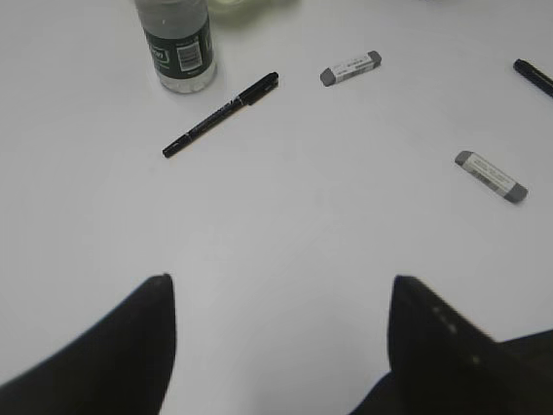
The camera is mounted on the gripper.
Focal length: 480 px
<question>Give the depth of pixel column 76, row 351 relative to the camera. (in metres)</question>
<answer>0.084 m</answer>
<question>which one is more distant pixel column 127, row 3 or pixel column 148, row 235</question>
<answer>pixel column 127, row 3</answer>
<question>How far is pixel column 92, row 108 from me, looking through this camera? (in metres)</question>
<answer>0.466 m</answer>
